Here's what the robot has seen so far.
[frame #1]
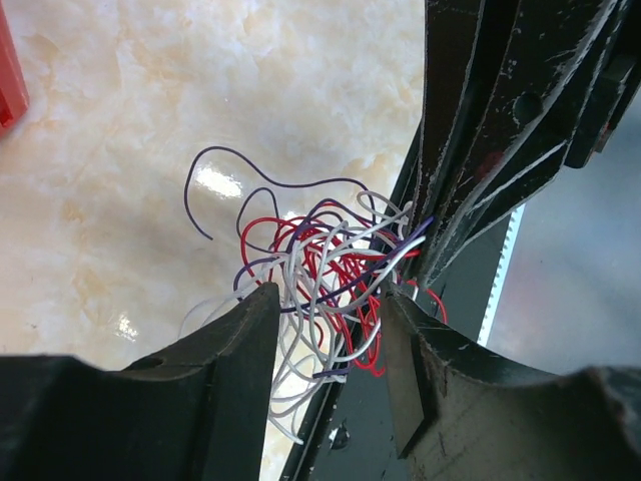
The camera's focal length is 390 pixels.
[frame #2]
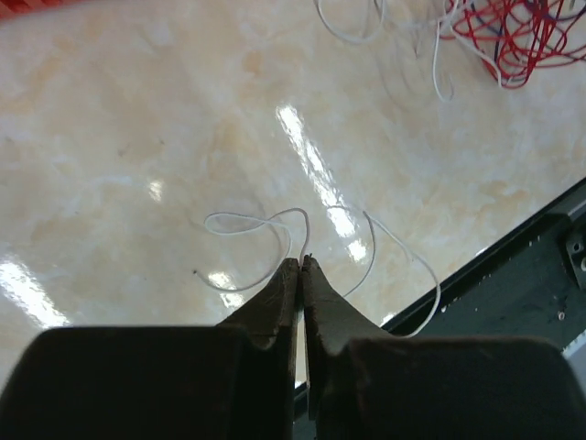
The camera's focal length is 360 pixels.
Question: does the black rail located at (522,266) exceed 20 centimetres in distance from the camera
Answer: yes

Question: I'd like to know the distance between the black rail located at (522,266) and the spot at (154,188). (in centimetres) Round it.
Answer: 30

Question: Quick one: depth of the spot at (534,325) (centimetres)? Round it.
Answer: 32

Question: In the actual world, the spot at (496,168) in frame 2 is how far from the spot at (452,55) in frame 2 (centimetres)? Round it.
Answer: 10

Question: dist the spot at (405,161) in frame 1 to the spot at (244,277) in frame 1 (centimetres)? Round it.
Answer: 18

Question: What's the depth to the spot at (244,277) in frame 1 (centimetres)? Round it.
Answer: 29

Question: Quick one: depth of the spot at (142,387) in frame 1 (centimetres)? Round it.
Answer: 4

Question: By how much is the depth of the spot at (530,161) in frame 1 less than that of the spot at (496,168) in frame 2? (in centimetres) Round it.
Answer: 14

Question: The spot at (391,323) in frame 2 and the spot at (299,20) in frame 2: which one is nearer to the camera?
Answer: spot at (299,20) in frame 2

